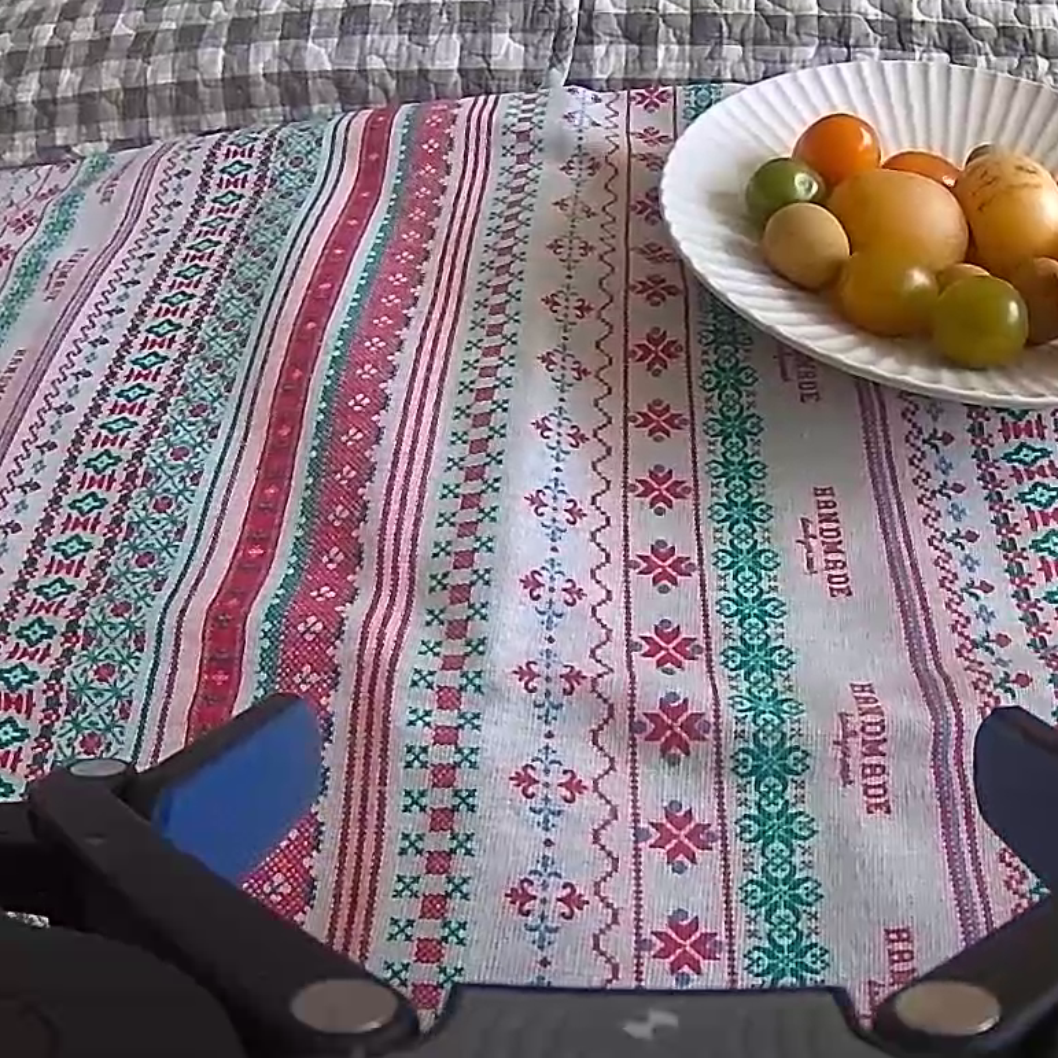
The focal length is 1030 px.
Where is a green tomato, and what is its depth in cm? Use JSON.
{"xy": [979, 324], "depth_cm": 29.0}
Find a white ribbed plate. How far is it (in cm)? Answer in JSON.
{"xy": [940, 107], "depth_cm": 39.9}
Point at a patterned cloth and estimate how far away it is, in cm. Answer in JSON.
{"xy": [384, 417], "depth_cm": 31.8}
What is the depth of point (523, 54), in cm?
44.8
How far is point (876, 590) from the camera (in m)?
0.28
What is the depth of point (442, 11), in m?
0.45
